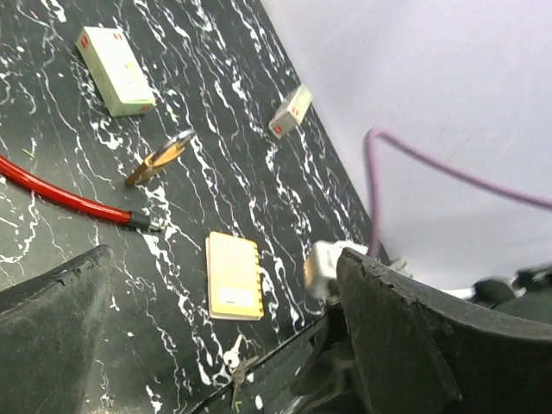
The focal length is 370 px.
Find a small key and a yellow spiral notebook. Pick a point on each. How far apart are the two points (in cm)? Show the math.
Small key: pixel (241, 371), depth ≈ 44.0 cm
Yellow spiral notebook: pixel (233, 263), depth ≈ 49.1 cm
Difference across the image ≈ 12.1 cm
Depth difference = 49.1 - 44.0 = 5.1 cm
Distance = √(difference across the image² + depth difference²) = √(12.1² + 5.1²) = 13.1 cm
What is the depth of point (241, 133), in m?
0.631
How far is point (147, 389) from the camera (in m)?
0.368
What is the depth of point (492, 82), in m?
0.637
